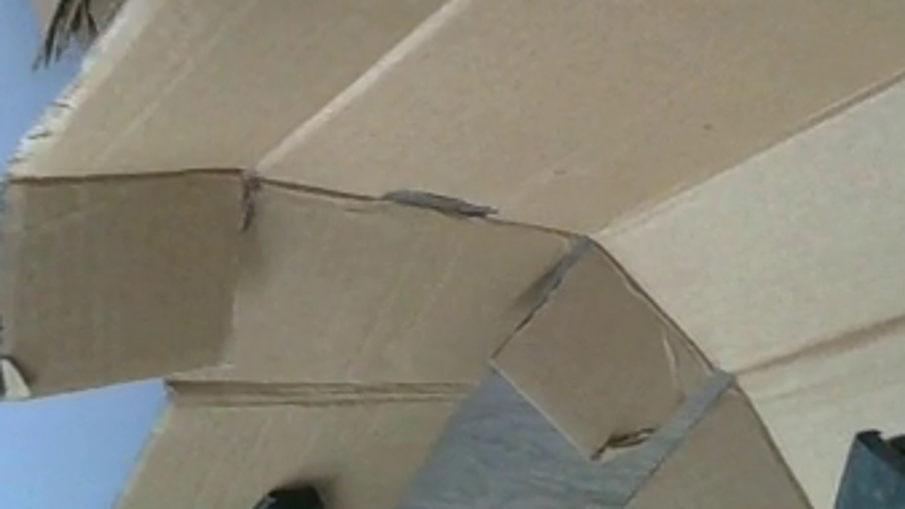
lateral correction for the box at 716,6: right
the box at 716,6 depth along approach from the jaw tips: 9.2 centimetres
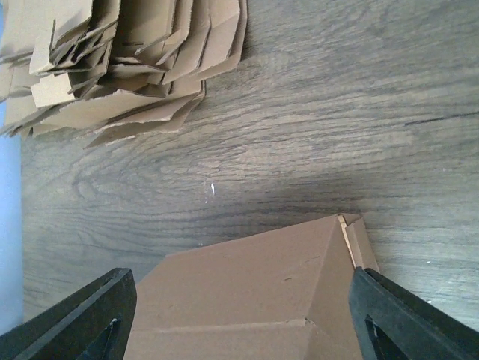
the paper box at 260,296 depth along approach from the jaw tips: 4.2 centimetres
